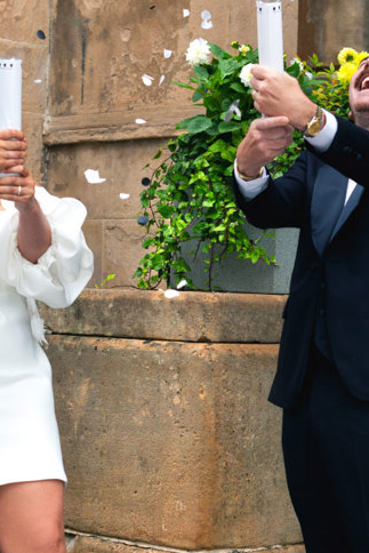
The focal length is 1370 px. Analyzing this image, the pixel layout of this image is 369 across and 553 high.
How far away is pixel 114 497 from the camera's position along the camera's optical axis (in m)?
4.69

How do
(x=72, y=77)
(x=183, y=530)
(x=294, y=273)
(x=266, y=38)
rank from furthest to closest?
1. (x=72, y=77)
2. (x=183, y=530)
3. (x=294, y=273)
4. (x=266, y=38)

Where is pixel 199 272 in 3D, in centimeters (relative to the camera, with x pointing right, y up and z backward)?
(5, 1, -494)

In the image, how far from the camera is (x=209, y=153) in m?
4.77

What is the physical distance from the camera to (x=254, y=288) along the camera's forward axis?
489 cm

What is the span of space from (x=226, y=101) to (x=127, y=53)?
3.59 m

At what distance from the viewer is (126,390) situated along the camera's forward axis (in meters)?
4.66

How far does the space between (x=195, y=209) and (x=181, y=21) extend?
135 inches

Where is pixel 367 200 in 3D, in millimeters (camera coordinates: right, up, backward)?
(449, 186, -3362)

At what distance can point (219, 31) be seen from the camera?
25.6 ft

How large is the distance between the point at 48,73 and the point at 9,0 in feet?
1.79

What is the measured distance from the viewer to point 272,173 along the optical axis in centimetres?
494

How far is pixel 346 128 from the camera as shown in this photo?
308 centimetres

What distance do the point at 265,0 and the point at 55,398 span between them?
231cm

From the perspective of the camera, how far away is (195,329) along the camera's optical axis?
452cm

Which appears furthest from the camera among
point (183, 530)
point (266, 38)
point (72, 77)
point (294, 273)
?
point (72, 77)

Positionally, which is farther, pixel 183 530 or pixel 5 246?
pixel 183 530

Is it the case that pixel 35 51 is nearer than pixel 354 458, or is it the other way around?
pixel 354 458

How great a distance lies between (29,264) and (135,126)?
453 cm

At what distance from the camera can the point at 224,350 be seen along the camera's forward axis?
4498 mm

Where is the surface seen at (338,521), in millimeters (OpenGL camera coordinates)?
(390, -619, -3456)

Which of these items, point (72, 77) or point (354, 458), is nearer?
point (354, 458)

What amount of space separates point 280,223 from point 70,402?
159 centimetres
